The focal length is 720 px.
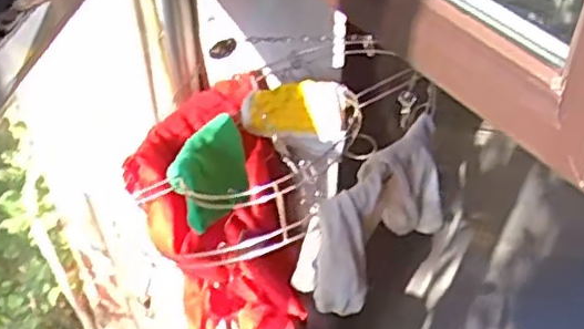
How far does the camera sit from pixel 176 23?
85.8 cm

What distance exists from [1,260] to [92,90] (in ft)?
2.492

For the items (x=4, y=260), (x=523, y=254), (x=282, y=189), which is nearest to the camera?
(x=282, y=189)

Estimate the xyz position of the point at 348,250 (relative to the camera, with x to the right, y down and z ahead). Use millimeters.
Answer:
(47, 72, 602)

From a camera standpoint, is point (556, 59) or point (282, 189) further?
point (282, 189)

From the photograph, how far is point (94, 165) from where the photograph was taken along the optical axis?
1.117 m

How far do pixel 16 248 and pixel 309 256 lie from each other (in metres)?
1.136

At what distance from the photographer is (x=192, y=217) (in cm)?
78.0

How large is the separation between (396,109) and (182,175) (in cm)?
25.2

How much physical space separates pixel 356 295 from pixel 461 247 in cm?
132.1

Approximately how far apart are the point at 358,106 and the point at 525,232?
122.7 cm

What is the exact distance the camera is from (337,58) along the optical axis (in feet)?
2.870

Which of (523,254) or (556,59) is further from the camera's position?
(523,254)

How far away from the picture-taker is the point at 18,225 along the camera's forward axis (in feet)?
4.276

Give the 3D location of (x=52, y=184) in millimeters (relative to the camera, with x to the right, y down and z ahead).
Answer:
(-394, 33, 1182)

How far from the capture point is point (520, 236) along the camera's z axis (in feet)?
6.035

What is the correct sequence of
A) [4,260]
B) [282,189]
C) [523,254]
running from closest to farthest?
1. [282,189]
2. [4,260]
3. [523,254]

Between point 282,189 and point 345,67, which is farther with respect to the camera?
point 345,67

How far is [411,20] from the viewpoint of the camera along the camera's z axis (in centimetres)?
44.8

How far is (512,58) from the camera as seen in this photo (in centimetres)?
39.2

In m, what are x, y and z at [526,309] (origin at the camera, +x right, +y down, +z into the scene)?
(0.549, 0.340, 1.687)

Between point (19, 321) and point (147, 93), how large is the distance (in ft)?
3.433

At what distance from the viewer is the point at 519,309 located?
1683 mm
